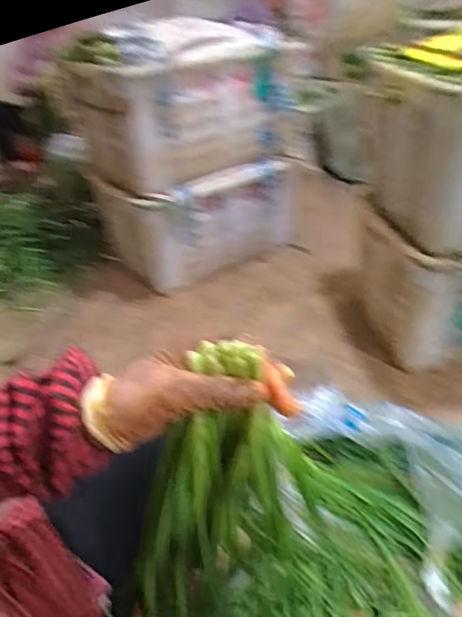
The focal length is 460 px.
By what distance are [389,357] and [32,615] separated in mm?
1082

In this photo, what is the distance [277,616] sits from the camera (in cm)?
67.1

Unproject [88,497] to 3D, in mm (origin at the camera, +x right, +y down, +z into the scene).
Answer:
(-150, 199, 480)

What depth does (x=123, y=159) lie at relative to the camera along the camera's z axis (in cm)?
130.4

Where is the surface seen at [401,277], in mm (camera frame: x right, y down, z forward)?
(408, -75, 1097)

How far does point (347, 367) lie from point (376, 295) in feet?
0.70

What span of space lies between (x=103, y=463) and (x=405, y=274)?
910mm

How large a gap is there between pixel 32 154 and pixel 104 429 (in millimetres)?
2439

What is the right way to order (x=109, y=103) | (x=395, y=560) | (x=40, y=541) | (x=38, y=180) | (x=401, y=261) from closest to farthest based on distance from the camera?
1. (x=40, y=541)
2. (x=395, y=560)
3. (x=401, y=261)
4. (x=109, y=103)
5. (x=38, y=180)

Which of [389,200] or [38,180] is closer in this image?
[389,200]

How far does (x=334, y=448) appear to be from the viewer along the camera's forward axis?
3.265ft

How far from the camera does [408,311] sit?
3.753 ft

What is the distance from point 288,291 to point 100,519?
3.929 feet

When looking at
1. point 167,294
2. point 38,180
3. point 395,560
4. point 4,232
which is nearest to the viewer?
point 395,560

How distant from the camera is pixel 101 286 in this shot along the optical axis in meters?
1.67

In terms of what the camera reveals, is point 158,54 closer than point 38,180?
Yes

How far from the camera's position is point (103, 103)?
1.25m

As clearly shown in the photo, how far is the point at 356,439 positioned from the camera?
36.97 inches

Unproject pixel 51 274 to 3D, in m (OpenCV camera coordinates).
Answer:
(-0.669, -0.125, 1.703)

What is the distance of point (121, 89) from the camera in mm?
1148

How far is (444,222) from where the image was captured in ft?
3.43

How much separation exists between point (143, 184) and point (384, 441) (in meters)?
0.91

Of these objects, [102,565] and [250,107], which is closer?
[102,565]
